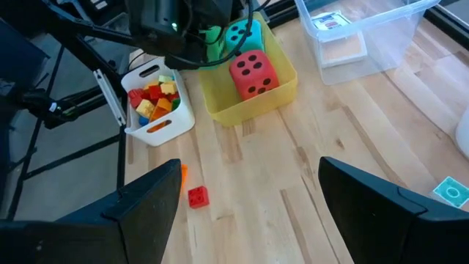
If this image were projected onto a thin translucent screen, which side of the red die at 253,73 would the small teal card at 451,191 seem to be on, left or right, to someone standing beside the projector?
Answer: Right.
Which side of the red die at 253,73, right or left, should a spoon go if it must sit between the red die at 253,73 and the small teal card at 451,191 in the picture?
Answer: Right.
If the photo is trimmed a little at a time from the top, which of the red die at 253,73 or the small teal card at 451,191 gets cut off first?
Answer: The red die.
